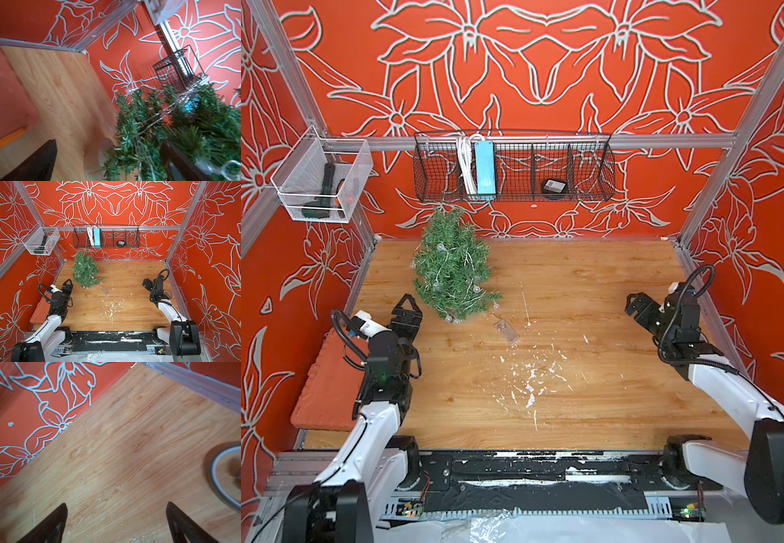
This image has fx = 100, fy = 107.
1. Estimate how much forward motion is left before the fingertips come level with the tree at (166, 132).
around 6.4 centimeters
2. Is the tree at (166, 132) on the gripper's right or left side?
right
